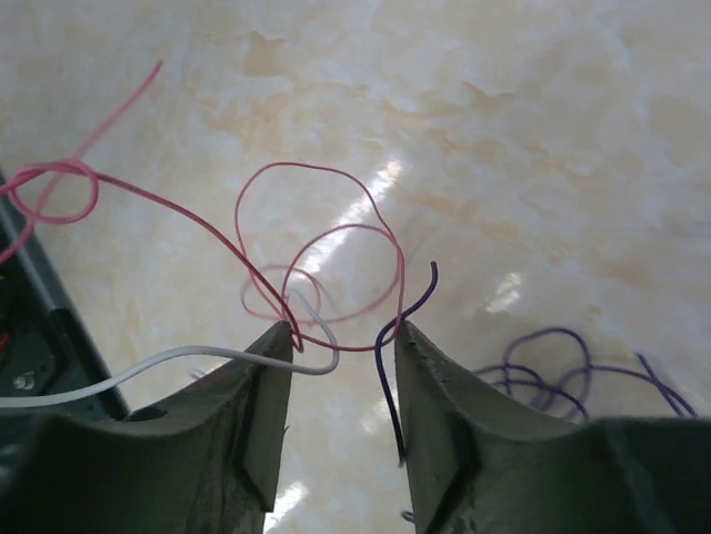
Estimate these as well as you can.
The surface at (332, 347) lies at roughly 24 centimeters from the camera.
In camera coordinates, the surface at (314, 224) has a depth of 25 centimeters.
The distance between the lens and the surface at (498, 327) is 21 centimeters.
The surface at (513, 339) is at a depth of 20 centimeters.
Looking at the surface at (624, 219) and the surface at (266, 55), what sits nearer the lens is the surface at (624, 219).
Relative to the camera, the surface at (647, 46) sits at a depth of 19 centimeters.
